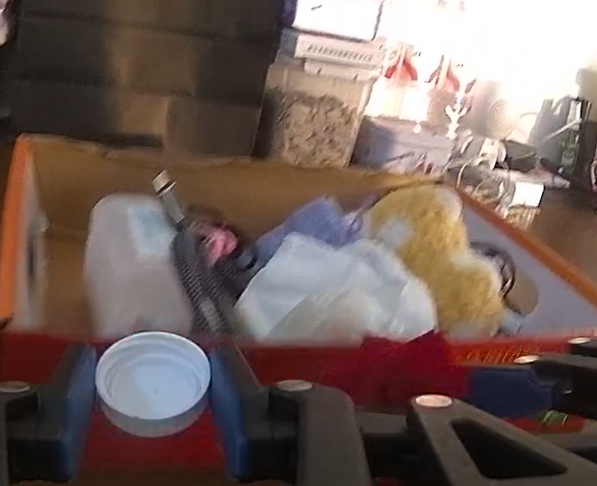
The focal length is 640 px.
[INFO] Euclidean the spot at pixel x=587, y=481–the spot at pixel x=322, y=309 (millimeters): 204
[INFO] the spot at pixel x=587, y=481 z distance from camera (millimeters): 74
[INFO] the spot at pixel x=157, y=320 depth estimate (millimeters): 274
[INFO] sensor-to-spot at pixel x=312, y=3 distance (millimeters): 611
